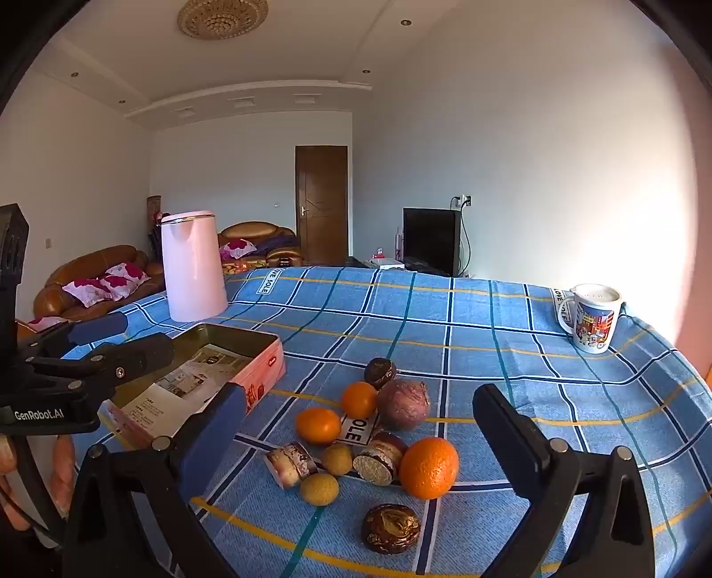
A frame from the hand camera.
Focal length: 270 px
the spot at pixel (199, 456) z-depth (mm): 63
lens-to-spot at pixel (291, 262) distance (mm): 3428
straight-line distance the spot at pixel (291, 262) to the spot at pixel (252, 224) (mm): 971
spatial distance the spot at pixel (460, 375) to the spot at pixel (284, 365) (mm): 217
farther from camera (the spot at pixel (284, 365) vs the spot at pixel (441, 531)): spot at pixel (284, 365)
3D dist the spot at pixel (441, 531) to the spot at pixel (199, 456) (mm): 164
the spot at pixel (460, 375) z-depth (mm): 314
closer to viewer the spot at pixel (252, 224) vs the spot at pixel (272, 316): spot at pixel (272, 316)
